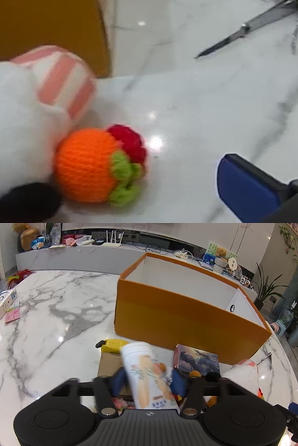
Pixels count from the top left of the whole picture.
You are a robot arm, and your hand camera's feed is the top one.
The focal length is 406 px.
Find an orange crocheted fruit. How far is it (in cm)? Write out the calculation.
Position in the image: (90, 163)
Opposite edges: (53, 163), (146, 166)
Size in the image = √((146 - 53)² + (166 - 163)²) = 93 px
Physical size ≈ 5.2 cm
Depth = focal length · physical size / size in the image = 406 · 5.2 / 93 = 22.7 cm
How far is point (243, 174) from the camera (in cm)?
11.3
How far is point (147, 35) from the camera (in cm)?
33.5
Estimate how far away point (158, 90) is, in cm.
28.9
